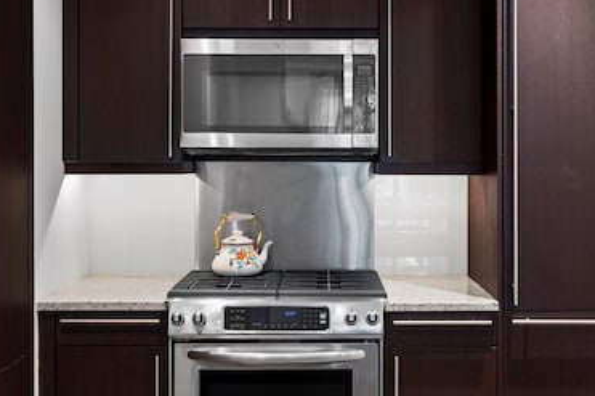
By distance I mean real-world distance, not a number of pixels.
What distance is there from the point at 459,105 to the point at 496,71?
28 cm

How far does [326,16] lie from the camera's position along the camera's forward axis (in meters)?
3.18

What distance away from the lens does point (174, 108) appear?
3224mm

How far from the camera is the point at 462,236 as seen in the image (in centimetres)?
357

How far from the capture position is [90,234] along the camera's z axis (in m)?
3.59

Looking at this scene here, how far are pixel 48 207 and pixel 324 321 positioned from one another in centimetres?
107

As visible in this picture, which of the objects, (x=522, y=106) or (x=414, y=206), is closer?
(x=522, y=106)

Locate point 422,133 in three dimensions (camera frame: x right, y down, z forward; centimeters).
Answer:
(48, -24, 320)

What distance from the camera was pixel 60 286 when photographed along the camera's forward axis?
321cm

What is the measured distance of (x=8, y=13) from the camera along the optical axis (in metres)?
2.62

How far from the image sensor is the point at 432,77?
317 cm

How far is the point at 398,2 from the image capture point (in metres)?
3.17

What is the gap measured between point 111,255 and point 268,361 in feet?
3.41

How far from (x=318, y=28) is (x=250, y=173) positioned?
0.72 metres

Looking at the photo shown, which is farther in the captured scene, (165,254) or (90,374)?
(165,254)

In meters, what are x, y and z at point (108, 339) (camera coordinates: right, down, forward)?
(-0.66, 0.49, 2.98)

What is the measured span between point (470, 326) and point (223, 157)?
1.13 m

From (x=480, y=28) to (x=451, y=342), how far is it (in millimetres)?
1169

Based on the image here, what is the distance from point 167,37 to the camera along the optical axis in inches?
126

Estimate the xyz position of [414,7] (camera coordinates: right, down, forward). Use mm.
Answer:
(443, -723, 3163)

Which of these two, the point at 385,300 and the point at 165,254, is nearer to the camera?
the point at 385,300
